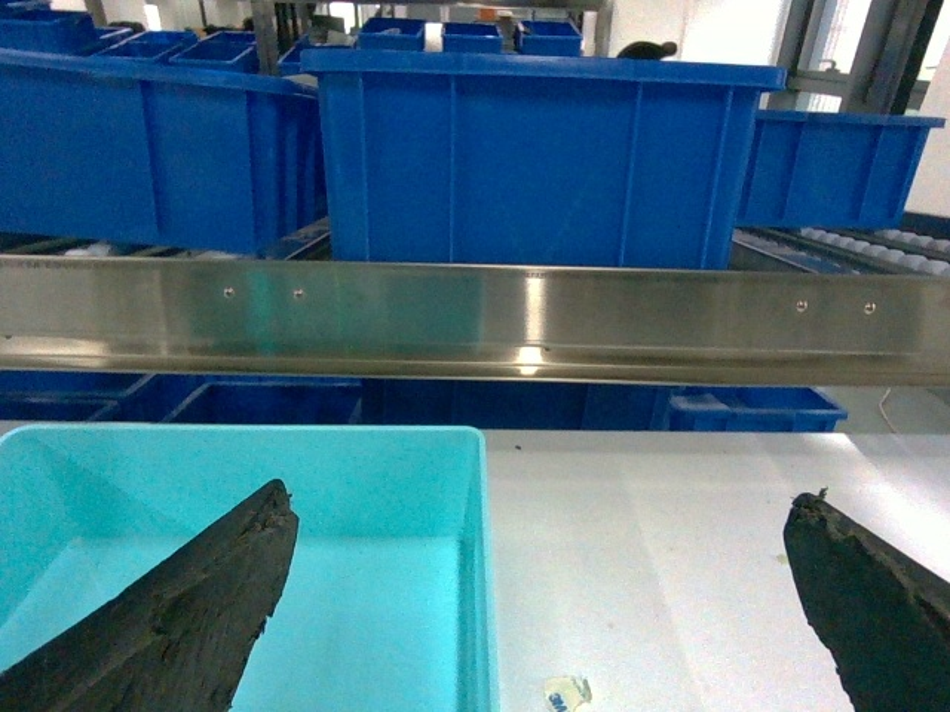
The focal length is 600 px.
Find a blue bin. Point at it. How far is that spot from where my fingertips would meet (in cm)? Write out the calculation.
Where the fingertips would meet: pixel (545, 502), depth ≈ 10.1 cm
Blue bin: pixel (612, 163), depth ≈ 45.5 cm
Forward = object depth - fingertip depth = 45.5 - 10.1 = 35.4 cm
Right of the fingertips ≈ 8.2 cm
Down from the fingertips ≈ -17.8 cm
Distance = sqrt(forward^2 + right^2 + down^2) = sqrt(35.4^2 + 8.2^2 + (-17.8)^2) = 40.5 cm
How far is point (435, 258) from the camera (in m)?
0.481
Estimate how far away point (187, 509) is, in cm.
42.2
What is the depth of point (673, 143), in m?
0.448
